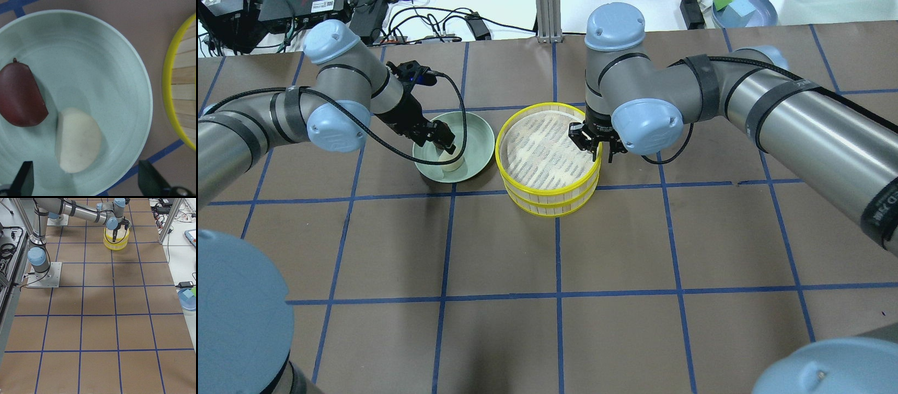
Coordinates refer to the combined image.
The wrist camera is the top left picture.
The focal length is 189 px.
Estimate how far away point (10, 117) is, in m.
0.166
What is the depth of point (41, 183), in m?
0.204
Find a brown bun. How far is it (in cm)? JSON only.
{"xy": [18, 98], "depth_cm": 16.5}
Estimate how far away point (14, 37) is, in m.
0.186
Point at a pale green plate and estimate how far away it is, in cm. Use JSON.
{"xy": [101, 61], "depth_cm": 21.8}
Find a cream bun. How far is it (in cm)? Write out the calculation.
Location: (77, 140)
Edge pixels: (75, 172), (82, 111)
Apparent size = sqrt((82 - 75)^2 + (172 - 111)^2) = 61 px
True size ≈ 6.1 cm
Distance from the camera = focal length * true size / apparent size = 189 * 6.1 / 61 = 18.9 cm
